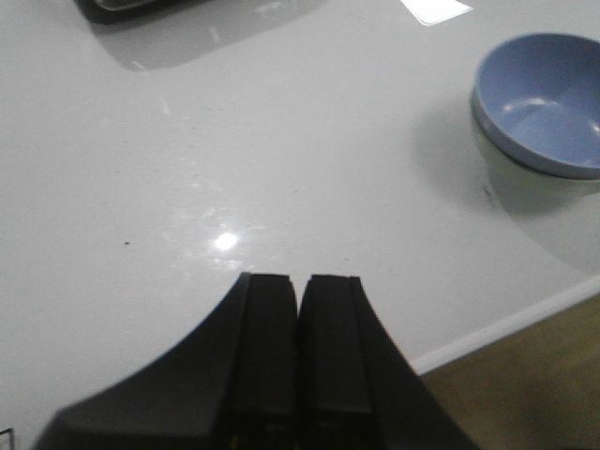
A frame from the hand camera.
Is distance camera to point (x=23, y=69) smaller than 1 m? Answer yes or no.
Yes
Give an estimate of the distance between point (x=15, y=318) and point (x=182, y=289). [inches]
5.5 in
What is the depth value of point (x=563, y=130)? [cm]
38.5 cm
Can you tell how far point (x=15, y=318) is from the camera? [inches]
14.9 in
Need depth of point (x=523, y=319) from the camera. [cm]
32.8 cm
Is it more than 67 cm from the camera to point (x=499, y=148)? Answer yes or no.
No
